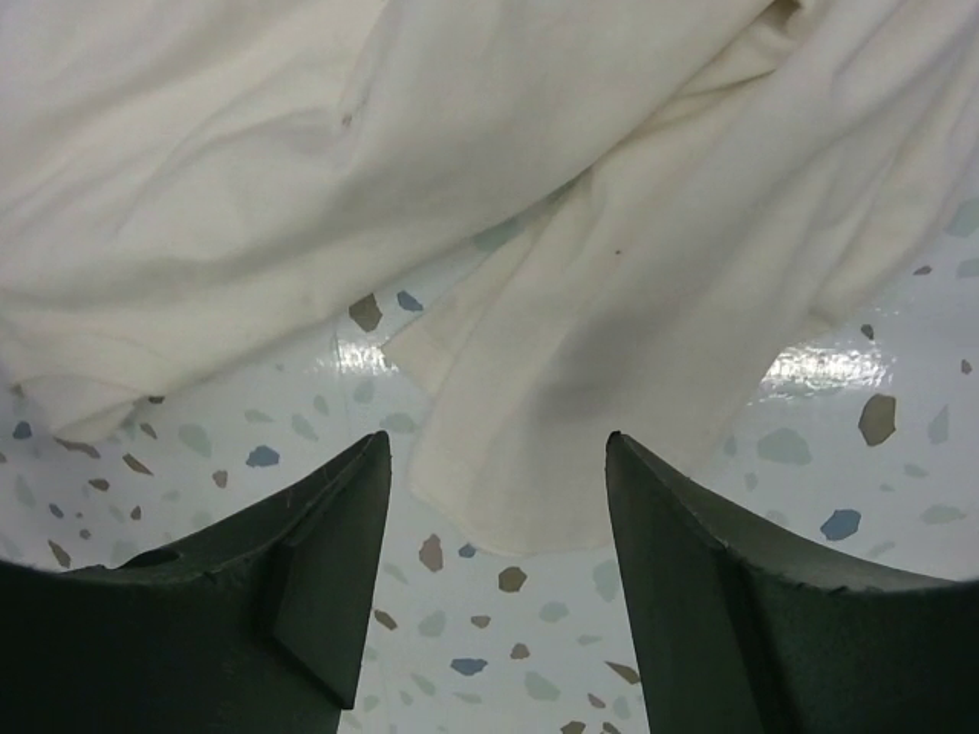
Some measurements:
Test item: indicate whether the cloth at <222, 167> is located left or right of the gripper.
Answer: left
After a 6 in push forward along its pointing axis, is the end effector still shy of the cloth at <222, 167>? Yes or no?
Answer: no
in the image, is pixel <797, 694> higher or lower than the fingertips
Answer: lower
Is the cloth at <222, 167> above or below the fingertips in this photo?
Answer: above
